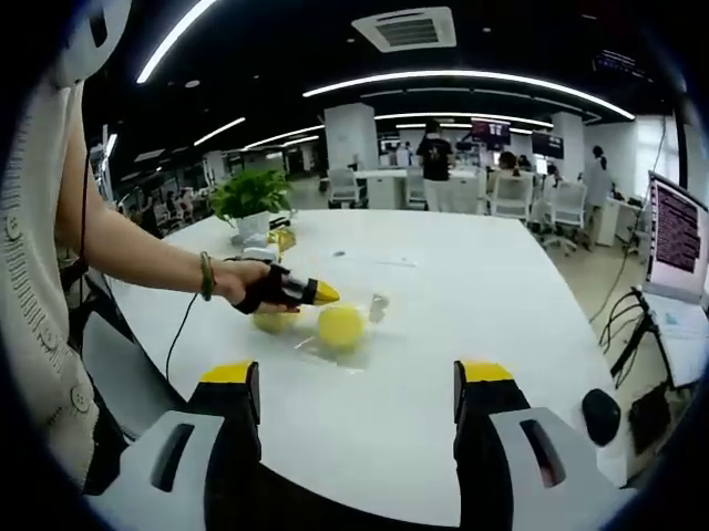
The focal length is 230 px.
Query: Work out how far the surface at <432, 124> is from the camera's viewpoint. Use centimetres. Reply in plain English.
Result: From where the picture was taken, the surface at <432, 124> is about 243.3 centimetres away.
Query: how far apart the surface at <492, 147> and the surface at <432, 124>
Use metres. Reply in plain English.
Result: Going straight from the surface at <492, 147> to the surface at <432, 124> covers 1.089 metres.
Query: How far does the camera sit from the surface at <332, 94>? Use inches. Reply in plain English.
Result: The camera sees the surface at <332, 94> at a depth of 171.4 inches.
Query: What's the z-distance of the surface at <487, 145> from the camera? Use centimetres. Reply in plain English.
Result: In camera coordinates, the surface at <487, 145> has a depth of 272.5 centimetres.
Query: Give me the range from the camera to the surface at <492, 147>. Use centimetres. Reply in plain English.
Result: The surface at <492, 147> lies at roughly 271.4 centimetres from the camera.
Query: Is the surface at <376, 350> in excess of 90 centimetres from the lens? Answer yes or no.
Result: No
